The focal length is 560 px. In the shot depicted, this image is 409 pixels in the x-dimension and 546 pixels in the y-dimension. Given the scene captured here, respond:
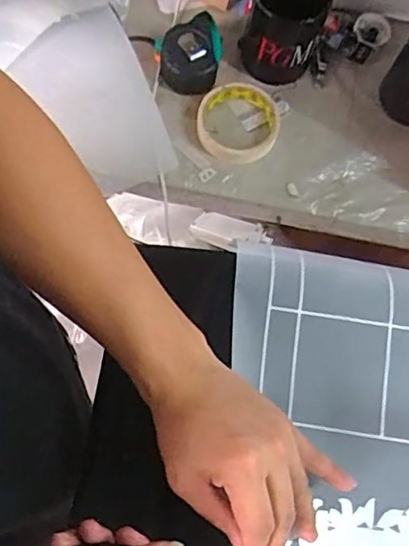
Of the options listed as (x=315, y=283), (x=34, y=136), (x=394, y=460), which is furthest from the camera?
(x=315, y=283)

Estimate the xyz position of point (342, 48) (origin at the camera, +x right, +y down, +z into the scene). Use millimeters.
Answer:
(161, -260, 716)

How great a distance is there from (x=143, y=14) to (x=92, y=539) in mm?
623

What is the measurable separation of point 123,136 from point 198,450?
421 mm

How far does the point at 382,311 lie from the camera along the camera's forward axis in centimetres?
47.1

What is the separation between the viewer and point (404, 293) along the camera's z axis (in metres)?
0.486

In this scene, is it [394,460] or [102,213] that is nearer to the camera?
[102,213]

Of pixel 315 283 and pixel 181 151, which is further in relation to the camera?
pixel 181 151

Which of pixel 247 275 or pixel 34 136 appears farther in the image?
pixel 247 275

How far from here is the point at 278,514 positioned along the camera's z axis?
1.100ft

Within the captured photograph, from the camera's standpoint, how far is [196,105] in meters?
0.685

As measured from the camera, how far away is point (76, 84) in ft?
2.137

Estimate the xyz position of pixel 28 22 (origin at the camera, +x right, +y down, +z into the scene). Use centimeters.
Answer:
(-19.8, -27.3, 64.4)

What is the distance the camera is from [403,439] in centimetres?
44.3

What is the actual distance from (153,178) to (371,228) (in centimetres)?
25.7

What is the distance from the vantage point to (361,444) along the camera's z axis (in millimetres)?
437

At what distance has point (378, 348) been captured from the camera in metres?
0.463

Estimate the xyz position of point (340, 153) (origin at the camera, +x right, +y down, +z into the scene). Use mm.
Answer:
(155, -133, 685)

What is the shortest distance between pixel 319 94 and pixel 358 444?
442mm

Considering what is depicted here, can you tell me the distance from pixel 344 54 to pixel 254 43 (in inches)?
4.34

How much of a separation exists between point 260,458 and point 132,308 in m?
0.124

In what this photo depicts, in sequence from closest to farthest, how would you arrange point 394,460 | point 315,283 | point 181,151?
1. point 394,460
2. point 315,283
3. point 181,151

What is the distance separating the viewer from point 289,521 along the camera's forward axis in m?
0.347
